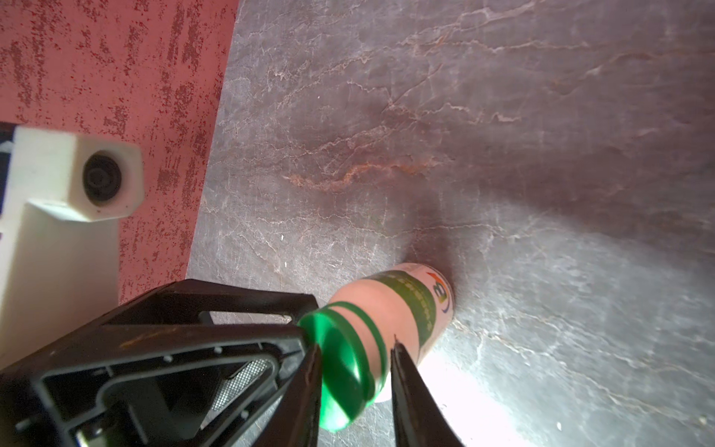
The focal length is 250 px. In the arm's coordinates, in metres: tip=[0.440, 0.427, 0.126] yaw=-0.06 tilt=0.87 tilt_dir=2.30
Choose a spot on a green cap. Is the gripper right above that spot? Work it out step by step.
Green cap: pixel (348, 380)
Spot straight below the gripper: (350, 360)
Gap right in the picture ≈ 0.005 m
Gap up in the picture ≈ -0.003 m
Picture right, in the arm's axes = (cos(yaw), sin(yaw)) = (cos(-0.06), sin(-0.06)) = (0.998, -0.060)
Picture up, in the arm's axes = (-sin(yaw), cos(yaw)) = (0.060, 0.998)
Move = gap right · picture right + gap up · picture up = 0.005 · (0.998, -0.060) + (-0.003) · (0.060, 0.998) = (0.005, -0.003) m
Target = tip + move = (0.440, 0.427) + (0.005, -0.003) = (0.445, 0.424) m
Distance to move = √(0.005² + (-0.003)²) = 0.006 m
Lined up (within 0.02 m)? 0.006 < 0.02, so yes
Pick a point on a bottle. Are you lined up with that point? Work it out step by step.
Bottle: pixel (398, 304)
Spot straight below the gripper: (350, 360)
Gap right in the picture ≈ 0.006 m
Gap up in the picture ≈ 0.016 m
Picture right, in the arm's axes = (cos(yaw), sin(yaw)) = (cos(-0.06), sin(-0.06)) = (0.998, -0.060)
Picture up, in the arm's axes = (-sin(yaw), cos(yaw)) = (0.060, 0.998)
Move = gap right · picture right + gap up · picture up = 0.006 · (0.998, -0.060) + 0.016 · (0.060, 0.998) = (0.007, 0.016) m
Target = tip + move = (0.440, 0.427) + (0.007, 0.016) = (0.447, 0.443) m
Distance to move = √(0.007² + 0.016²) = 0.017 m
Lined up (within 0.02 m)? 0.017 < 0.02, so yes
